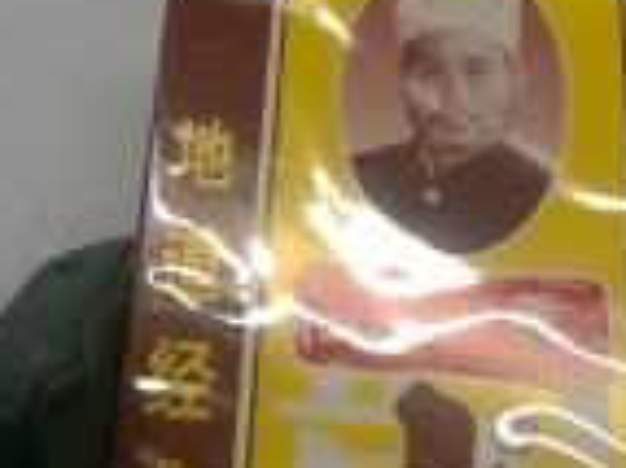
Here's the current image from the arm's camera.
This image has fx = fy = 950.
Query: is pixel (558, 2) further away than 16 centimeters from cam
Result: No.
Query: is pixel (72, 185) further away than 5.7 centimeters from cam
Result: Yes.
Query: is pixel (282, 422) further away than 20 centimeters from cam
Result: No.
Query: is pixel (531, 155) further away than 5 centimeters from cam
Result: Yes.
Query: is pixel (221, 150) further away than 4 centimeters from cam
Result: Yes.
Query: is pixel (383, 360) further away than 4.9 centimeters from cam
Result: Yes.
